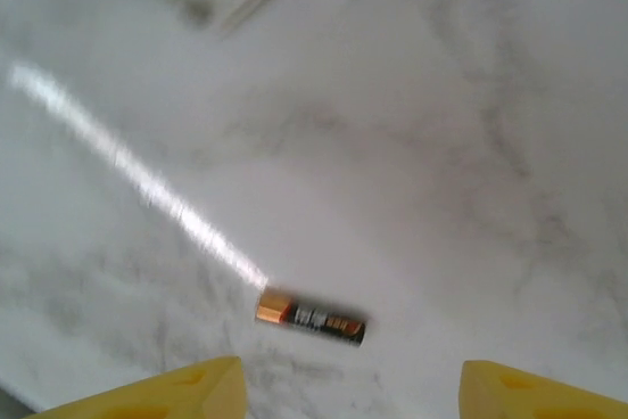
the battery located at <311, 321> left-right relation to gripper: left
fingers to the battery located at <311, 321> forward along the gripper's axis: 6.9cm
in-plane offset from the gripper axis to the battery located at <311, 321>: left 1.6cm, down 4.0cm
